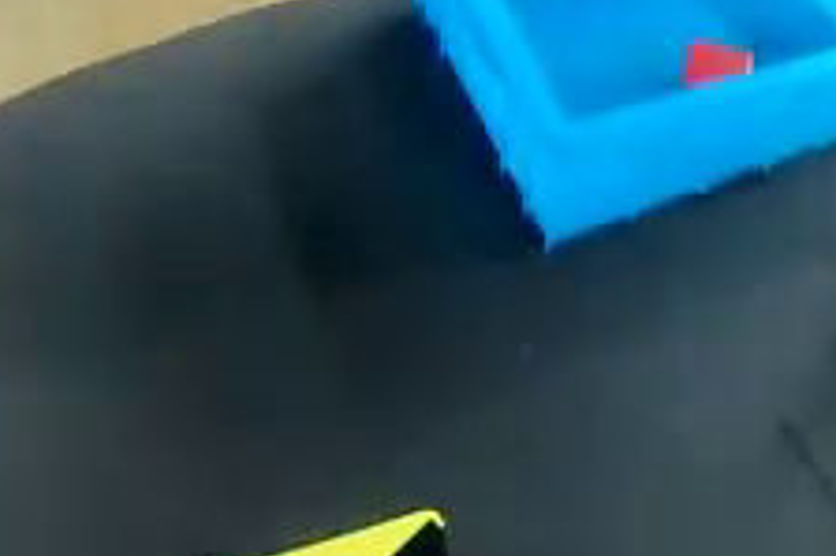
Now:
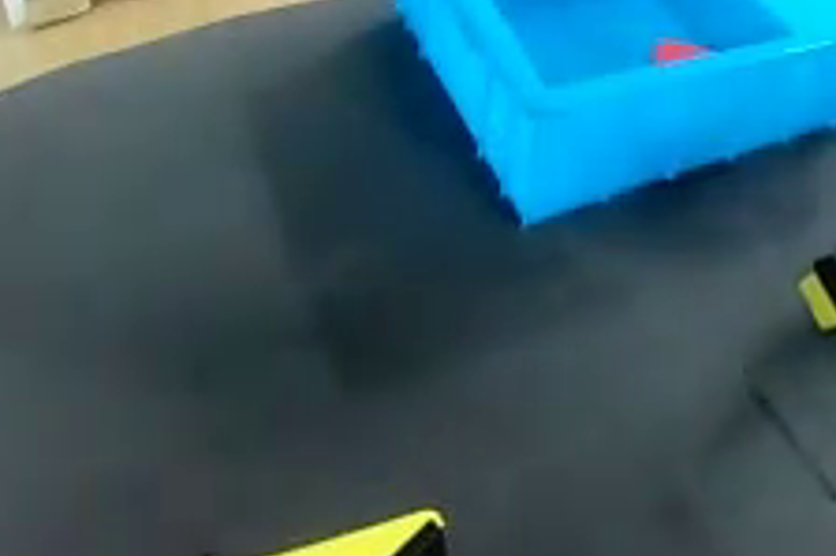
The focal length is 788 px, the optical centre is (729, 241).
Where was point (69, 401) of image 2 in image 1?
[89, 441]
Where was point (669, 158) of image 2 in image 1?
[701, 172]
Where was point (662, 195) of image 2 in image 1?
[693, 210]
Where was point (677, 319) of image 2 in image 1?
[706, 349]
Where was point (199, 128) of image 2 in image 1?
[211, 140]
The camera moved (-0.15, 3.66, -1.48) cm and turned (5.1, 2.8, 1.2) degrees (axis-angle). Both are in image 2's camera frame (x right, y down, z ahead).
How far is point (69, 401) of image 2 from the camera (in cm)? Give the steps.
Match in image 1: (89, 441)
Lens distortion: too large to triangulate
Depth ≈ 19.7 cm
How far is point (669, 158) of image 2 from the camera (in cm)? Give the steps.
Match in image 1: (701, 172)
Lens distortion: small
Without the rotation = (701, 172) rotated by (-5.1, -2.8, -1.2) degrees = (662, 243)
Disparity in y = 243 − 158 = 85 px
Pixels from centre = 243 − 241 = 2 px
Depth = (focal length × move down − pixels from centre × move ahead) / disparity = (788 × 3.66 − 2 × (-1.48)) / 85 = (2884.08 − (-2.96)) / 85 = 2887.04 / 85 = 34.0 cm
